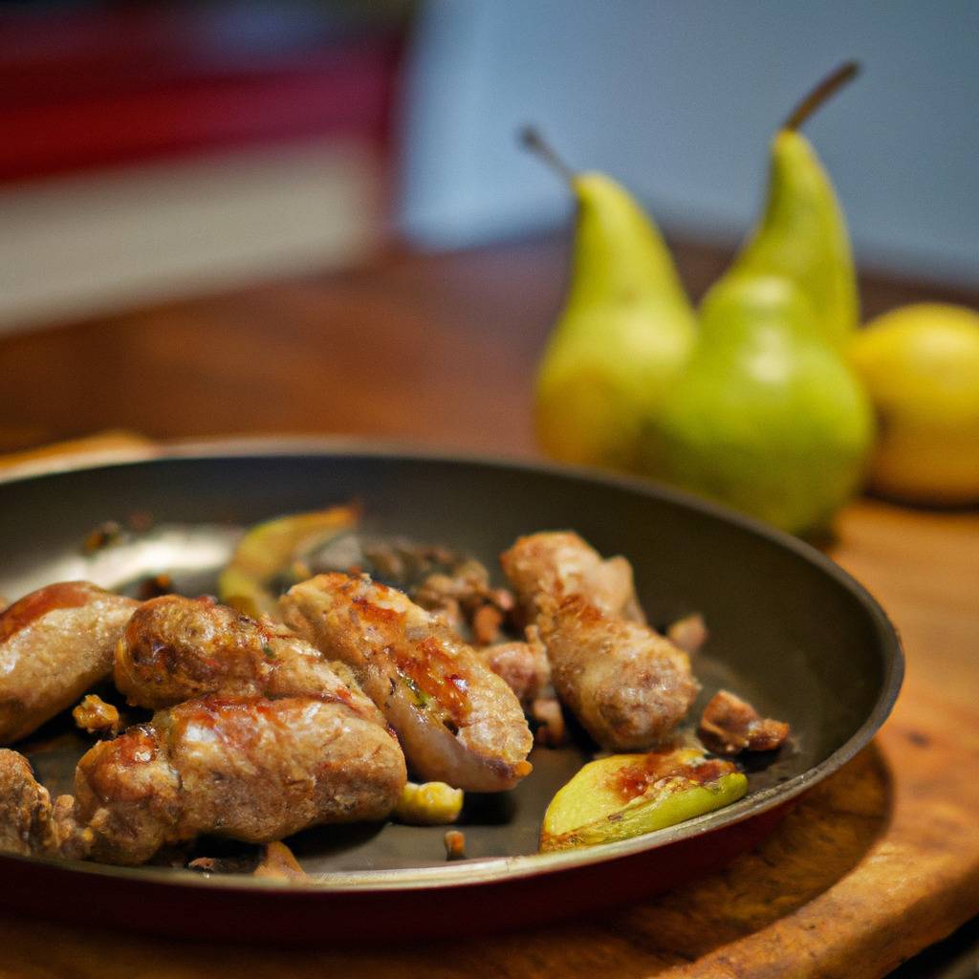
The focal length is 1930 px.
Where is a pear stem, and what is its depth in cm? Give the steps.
Position in the image: (821, 94)
Opposite edges: (783, 128), (859, 62)
Apparent size = √((859 - 783)² + (128 - 62)²) = 101 px
True size ≈ 3.4 cm
Depth = focal length × true size / apparent size = 1930 × 3.4 / 101 = 65.0 cm
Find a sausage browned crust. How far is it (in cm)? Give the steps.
Position in the image: (417, 681)
Opposite edges: (310, 580), (521, 776)
Apparent size = √((521 - 310)² + (776 - 580)²) = 288 px
True size ≈ 6.9 cm
Depth = focal length × true size / apparent size = 1930 × 6.9 / 288 = 46.2 cm
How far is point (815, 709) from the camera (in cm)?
50.4
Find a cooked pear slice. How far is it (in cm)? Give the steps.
Position in the image: (639, 797)
Opposite edges: (544, 820), (742, 773)
Apparent size = √((742 - 544)² + (820 - 773)²) = 204 px
True size ≈ 4.8 cm
Depth = focal length × true size / apparent size = 1930 × 4.8 / 204 = 45.4 cm
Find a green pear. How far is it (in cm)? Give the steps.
Position in the image: (609, 331)
Opposite edges: (600, 466), (620, 187)
Apparent size = √((620 - 600)² + (466 - 187)²) = 280 px
True size ≈ 9.7 cm
Depth = focal length × true size / apparent size = 1930 × 9.7 / 280 = 66.9 cm
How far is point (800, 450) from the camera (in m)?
0.615
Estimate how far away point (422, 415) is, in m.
0.762
